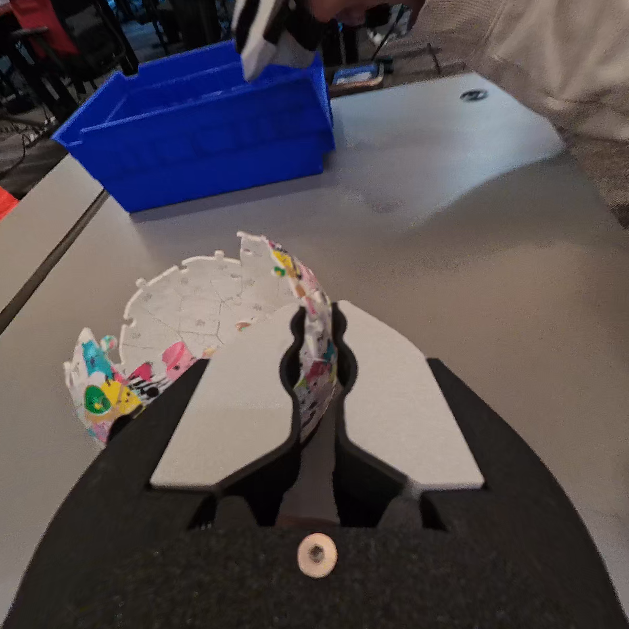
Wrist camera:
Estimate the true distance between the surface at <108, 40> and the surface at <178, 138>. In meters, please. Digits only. 2.96
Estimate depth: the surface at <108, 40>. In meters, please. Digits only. 2.40
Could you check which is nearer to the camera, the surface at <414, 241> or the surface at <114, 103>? surface at <414, 241>
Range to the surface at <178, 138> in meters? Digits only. 0.36
